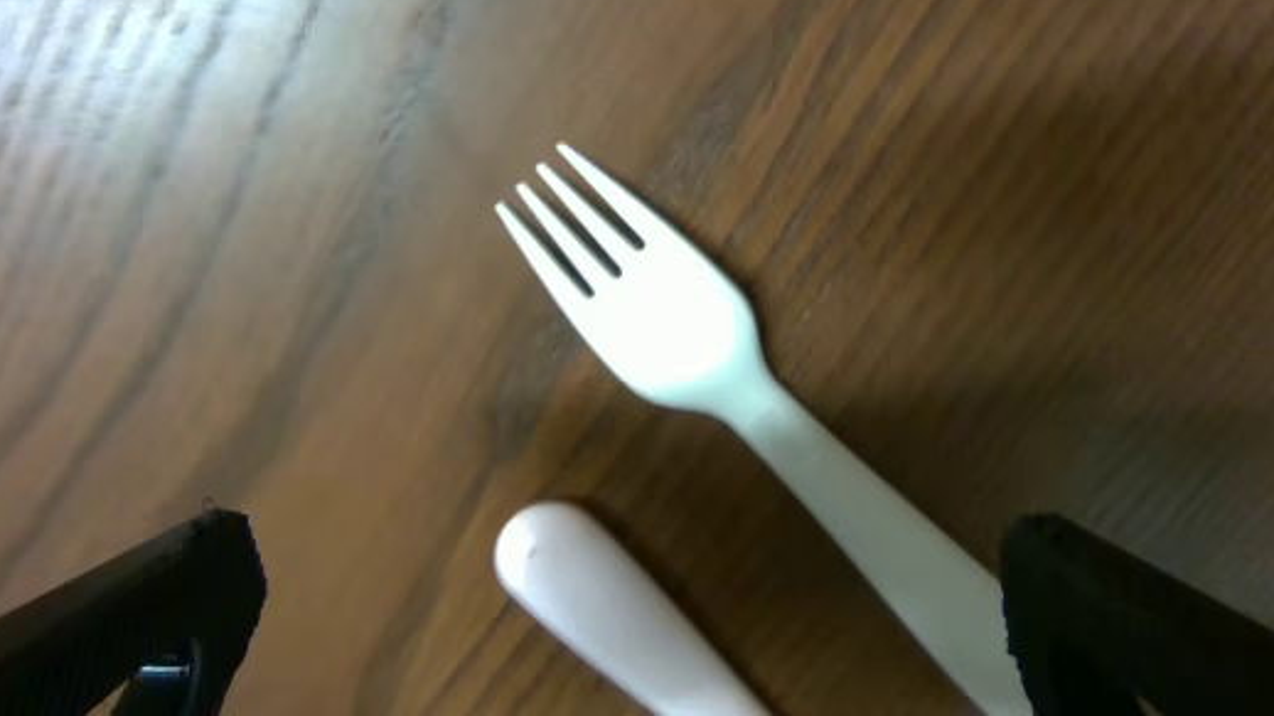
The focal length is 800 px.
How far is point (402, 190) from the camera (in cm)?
14.6
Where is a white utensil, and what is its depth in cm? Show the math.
Position in the image: (574, 579)
Edges: (591, 665), (663, 593)
Apparent span = sqrt((663 - 591)**2 + (665 - 593)**2) = 102 px
Physical span ~ 2.1 cm
Distance from the camera = focal length * physical span / apparent span = 800 * 2.1 / 102 = 16.5 cm
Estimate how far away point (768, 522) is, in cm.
16.4
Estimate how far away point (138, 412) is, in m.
0.153
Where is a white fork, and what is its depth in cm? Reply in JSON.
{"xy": [667, 323], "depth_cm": 14.5}
